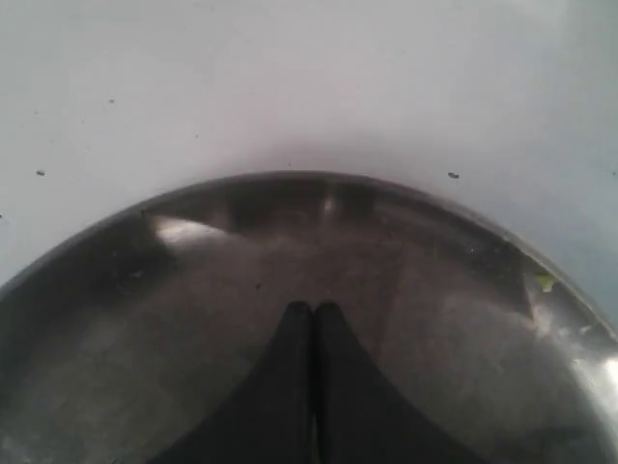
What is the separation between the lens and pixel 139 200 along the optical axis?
0.602 ft

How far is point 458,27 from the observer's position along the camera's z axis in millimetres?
245

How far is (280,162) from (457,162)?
7.8 cm

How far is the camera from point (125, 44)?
0.215m

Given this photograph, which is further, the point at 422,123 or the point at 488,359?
the point at 422,123

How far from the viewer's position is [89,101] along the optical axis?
0.201 metres

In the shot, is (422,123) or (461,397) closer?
(461,397)

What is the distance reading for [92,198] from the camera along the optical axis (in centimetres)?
18.3

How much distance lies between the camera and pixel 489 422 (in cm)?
15.8

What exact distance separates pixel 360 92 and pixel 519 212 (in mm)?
88

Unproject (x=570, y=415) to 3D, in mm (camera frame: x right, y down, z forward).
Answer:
(88, 69, 161)

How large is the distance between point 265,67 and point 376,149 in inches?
2.56

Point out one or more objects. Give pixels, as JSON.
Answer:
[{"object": "plate", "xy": [175, 290]}]

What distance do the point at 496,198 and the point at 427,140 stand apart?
0.128 feet

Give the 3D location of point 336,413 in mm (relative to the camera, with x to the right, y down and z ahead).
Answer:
(4, 30, 71)

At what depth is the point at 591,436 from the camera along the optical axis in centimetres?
15.9

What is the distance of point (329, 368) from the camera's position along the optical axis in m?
0.085
